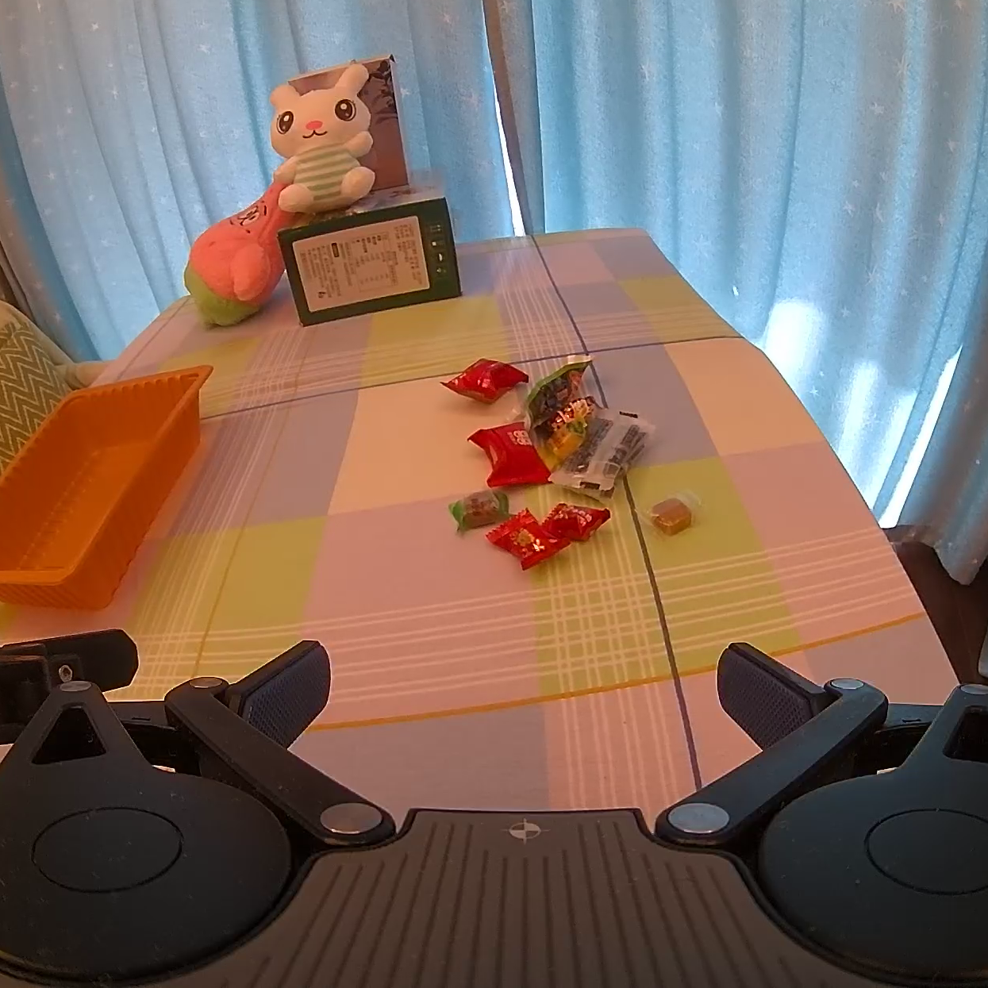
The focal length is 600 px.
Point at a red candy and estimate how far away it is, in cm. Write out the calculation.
Pixel: (514, 459)
Endpoints: (497, 426), (520, 484)
Size in the image = √((520 − 497)² + (484 − 426)²) = 62 px
Physical size ≈ 4.7 cm
Depth = focal length × physical size / size in the image = 600 × 4.7 / 62 = 45.5 cm
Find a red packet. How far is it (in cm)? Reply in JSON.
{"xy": [523, 538], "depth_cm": 37.0}
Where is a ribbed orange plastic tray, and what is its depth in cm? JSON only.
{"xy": [59, 527], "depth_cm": 44.9}
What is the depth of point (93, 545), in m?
0.330
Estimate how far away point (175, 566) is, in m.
0.402
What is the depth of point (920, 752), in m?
0.061
